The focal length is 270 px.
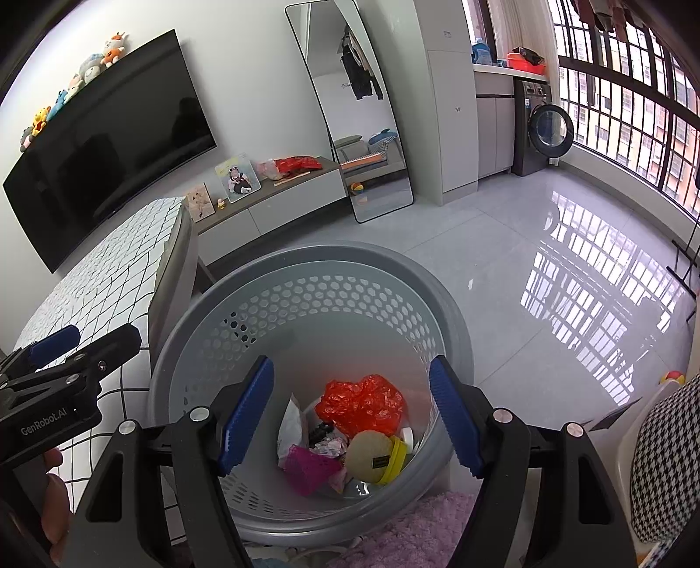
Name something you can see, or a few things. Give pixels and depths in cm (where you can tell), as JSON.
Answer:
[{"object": "round yellow-rimmed container", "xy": [376, 452], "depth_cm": 29.0}, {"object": "basket", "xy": [306, 262], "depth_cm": 27.8}, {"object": "purple rug", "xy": [416, 529]}, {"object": "orange bag", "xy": [361, 404], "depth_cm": 33.1}]

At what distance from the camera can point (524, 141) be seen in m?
1.461

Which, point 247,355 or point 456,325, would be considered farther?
point 247,355

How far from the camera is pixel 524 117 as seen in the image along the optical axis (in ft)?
4.322

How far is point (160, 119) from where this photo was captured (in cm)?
86.8

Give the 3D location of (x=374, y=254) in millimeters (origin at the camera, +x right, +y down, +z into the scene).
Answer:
(21, -39, 242)

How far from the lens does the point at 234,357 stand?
0.288 m

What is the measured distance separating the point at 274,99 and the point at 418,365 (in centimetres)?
151.6

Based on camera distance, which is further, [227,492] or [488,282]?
[488,282]

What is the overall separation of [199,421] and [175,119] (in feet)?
5.024

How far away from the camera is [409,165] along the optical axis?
1553 millimetres

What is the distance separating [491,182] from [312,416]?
199.6 centimetres

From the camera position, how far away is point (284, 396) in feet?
1.189

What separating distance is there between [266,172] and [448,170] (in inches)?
41.74

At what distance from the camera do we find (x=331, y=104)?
3.800 feet

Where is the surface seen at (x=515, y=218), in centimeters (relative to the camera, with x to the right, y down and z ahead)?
(98.2, -47.7, 134.6)

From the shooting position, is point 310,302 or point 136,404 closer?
point 136,404

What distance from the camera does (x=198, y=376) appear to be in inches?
9.27
